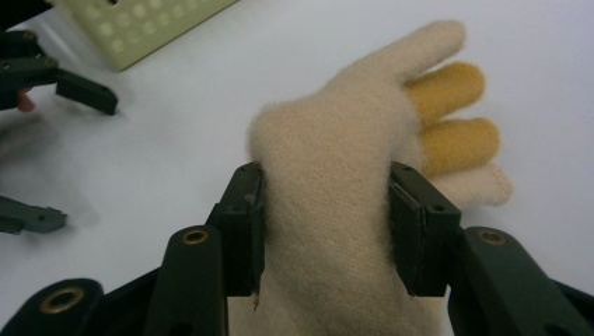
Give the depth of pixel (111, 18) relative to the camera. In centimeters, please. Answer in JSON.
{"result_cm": 23.6}
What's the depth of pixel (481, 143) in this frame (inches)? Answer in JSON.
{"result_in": 5.6}
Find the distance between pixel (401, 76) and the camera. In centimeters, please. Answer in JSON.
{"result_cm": 12.6}
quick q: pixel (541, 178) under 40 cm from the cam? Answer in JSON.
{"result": true}
